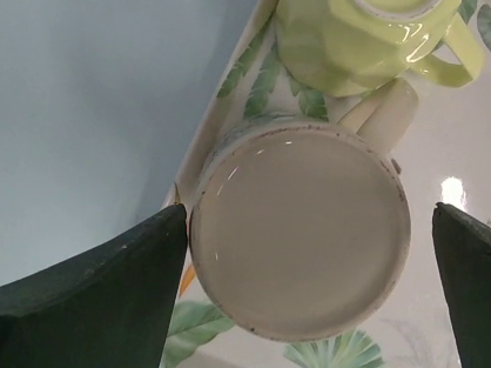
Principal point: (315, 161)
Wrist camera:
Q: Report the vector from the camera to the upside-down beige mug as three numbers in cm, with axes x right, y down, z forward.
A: (-0.7, 3.0, 15.1)
